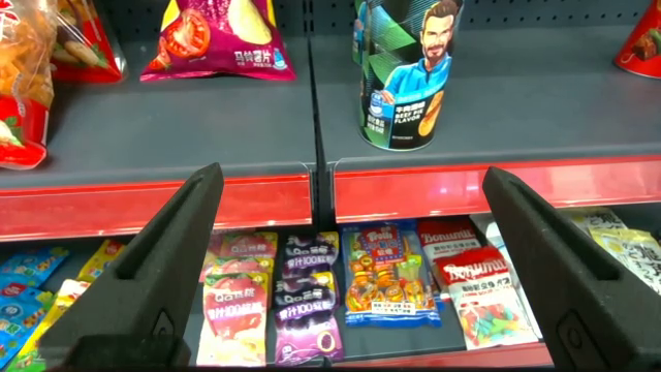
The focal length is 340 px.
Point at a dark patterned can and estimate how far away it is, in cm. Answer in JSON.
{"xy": [411, 25], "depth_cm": 20.9}
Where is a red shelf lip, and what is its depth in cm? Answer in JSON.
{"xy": [90, 210], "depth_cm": 25.7}
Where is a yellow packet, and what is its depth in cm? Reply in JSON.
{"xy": [90, 269], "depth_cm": 69.2}
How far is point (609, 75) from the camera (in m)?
0.379
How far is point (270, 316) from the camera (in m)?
0.584
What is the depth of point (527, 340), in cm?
57.7
